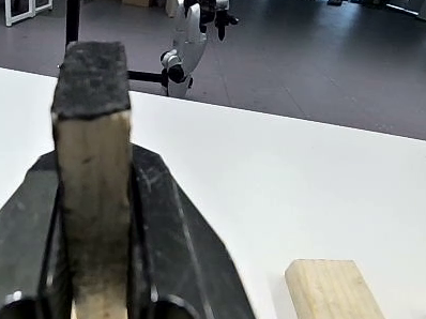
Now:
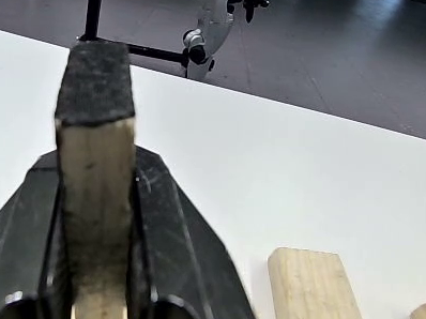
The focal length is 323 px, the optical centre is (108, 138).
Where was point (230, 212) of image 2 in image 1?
[239, 228]
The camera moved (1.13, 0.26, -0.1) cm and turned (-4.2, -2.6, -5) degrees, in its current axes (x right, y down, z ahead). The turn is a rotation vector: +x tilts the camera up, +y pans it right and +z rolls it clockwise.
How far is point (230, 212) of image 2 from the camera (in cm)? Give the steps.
In image 1: (239, 228)
Lens distortion: small
Without the rotation = (239, 228) rotated by (4.2, 2.6, 5) degrees = (246, 216)
Shift in x = 246 - 230 = 16 px
Pixels from centre = 246 - 108 = 138 px
Depth = (focal length * move right - pixels from centre * move ahead) / shift = (323 * 1.13 - 138 * (-0.1)) / 16 = (364.99 - (-13.8)) / 16 = 378.79 / 16 = 23.7 cm
